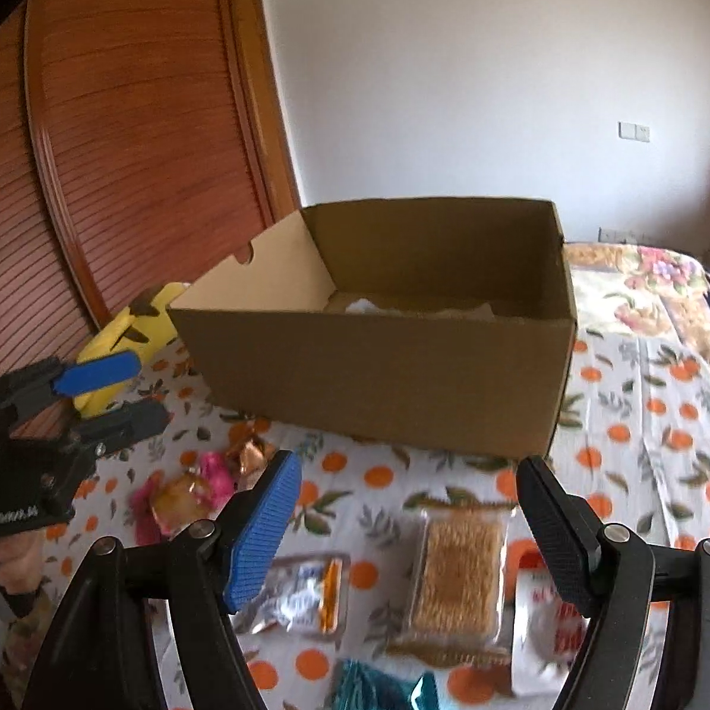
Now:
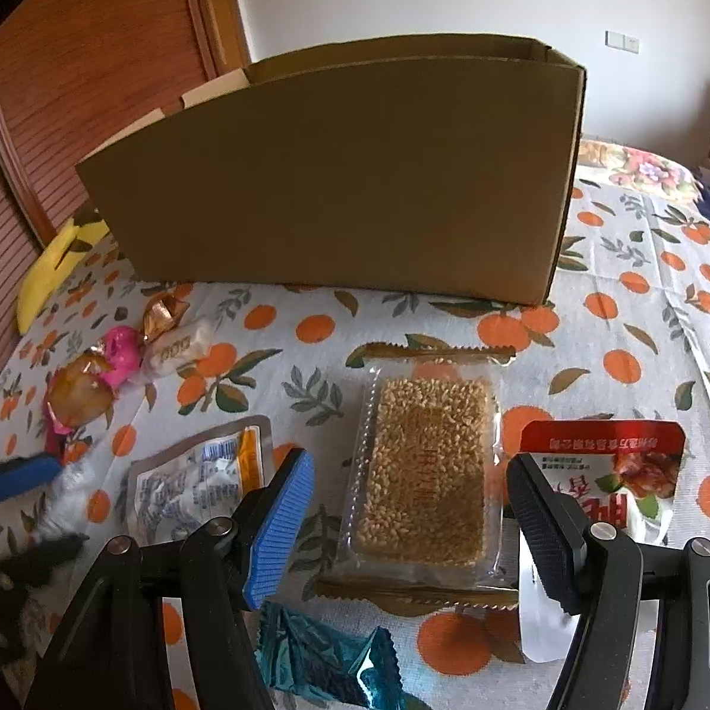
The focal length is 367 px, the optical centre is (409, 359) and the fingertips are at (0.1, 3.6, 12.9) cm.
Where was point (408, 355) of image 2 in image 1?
[447, 507]
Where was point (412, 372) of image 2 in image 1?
[450, 519]
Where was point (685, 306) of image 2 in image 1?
[659, 448]
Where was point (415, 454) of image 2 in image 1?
[451, 572]
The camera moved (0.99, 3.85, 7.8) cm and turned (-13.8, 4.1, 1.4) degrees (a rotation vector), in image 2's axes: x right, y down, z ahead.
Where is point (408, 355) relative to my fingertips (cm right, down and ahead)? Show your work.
Same point in image 1: (447, 507)
Lens distortion: too large to triangulate
Estimated depth: about 14.6 cm
Right of the camera = (x - centre x) * depth / focal length = (408 - 409) * 14.6 / 367 = 0.0 cm
Down from the camera = (y - centre y) * depth / focal length = (355 - 359) * 14.6 / 367 = -0.2 cm
From the fingertips = (right, down, depth) - fingertips = (0.0, -0.2, 14.6) - (0.1, 3.6, 12.9) = (-0.1, -3.8, 1.7) cm
Would the fingertips close on that exact spot? no
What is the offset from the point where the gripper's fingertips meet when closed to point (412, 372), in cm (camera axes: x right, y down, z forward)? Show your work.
Same point in image 1: (450, 519)
Lens distortion: too large to triangulate
Estimated depth: about 13.9 cm
Right of the camera = (x - centre x) * depth / focal length = (412 - 409) * 13.9 / 367 = 0.1 cm
Down from the camera = (y - centre y) * depth / focal length = (372 - 359) * 13.9 / 367 = 0.5 cm
From the fingertips = (right, down, depth) - fingertips = (0.1, 0.5, 13.9) - (0.1, 3.6, 12.9) = (0.0, -3.1, 1.0) cm
Would the fingertips close on that exact spot? no
